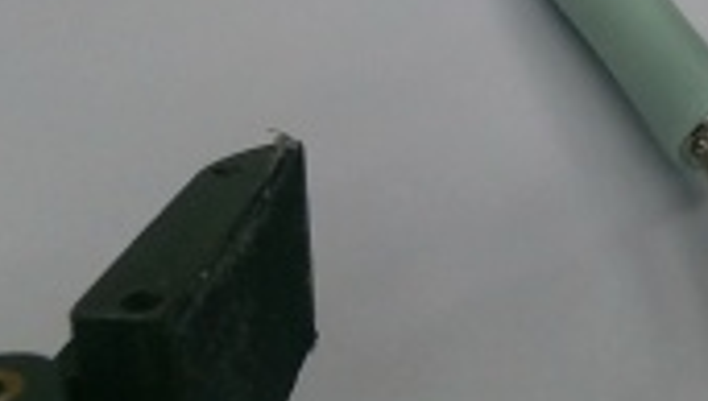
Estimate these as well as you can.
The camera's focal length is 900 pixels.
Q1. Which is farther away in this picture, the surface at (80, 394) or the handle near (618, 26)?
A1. The handle near (618, 26).

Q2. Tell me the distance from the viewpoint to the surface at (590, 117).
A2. 8.4 inches.

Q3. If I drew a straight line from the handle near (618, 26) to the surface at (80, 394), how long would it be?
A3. 6.3 inches.

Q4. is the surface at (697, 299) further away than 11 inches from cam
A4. No.

